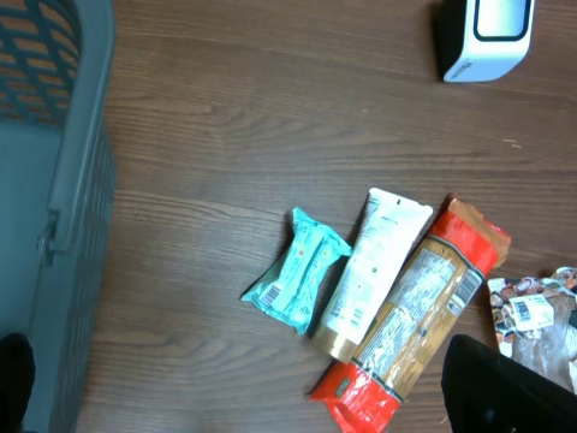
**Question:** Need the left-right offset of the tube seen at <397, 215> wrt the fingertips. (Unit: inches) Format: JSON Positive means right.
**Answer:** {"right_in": 7.7}

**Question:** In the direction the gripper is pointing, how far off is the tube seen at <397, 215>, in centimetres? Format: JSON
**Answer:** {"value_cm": 34.9}

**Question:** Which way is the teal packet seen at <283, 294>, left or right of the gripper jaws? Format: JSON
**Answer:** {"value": "right"}

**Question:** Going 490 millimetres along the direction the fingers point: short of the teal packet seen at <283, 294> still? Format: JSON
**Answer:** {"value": false}

